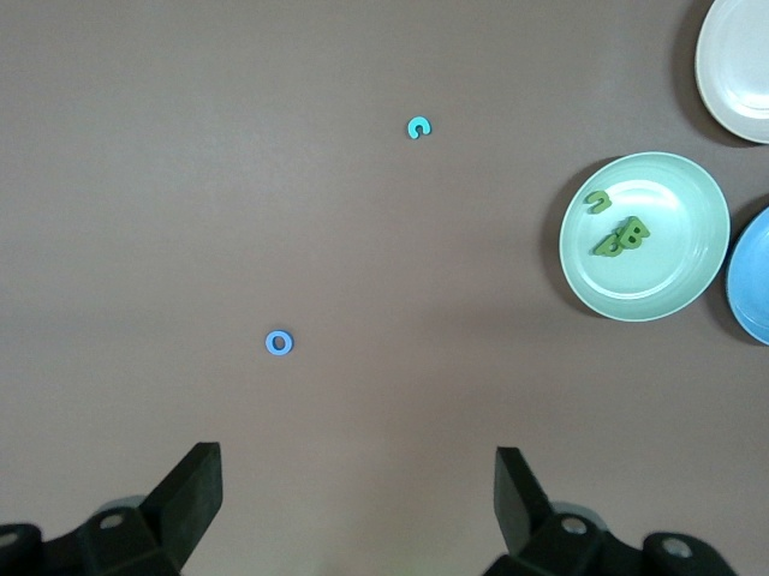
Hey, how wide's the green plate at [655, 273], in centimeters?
about 19 centimeters

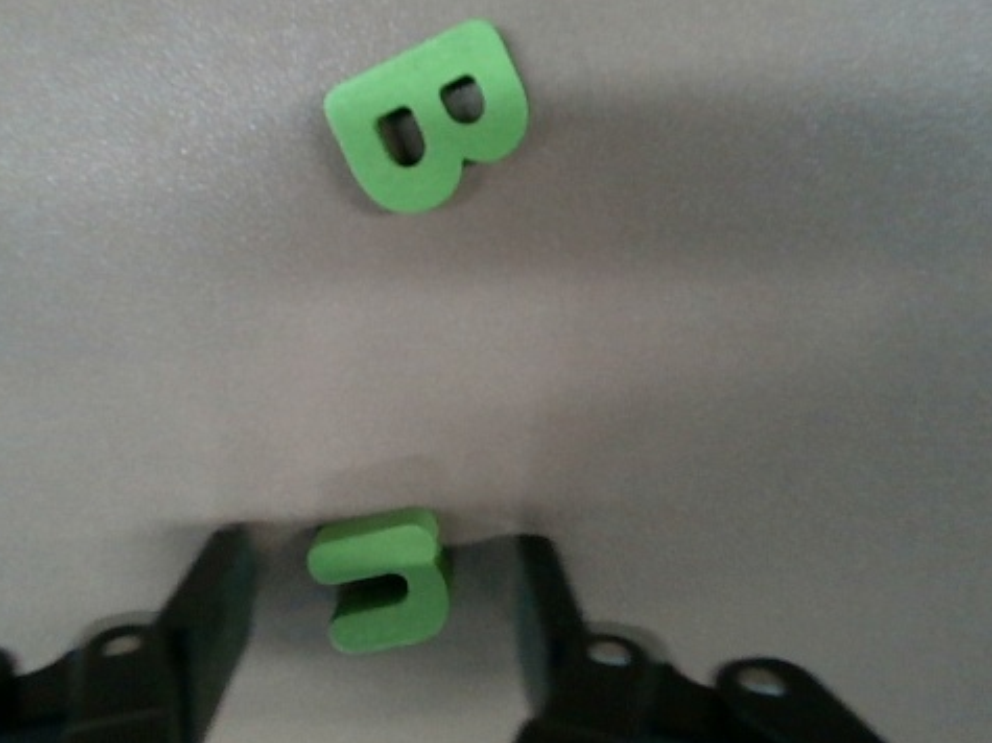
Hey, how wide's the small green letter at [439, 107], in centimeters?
about 2 centimeters

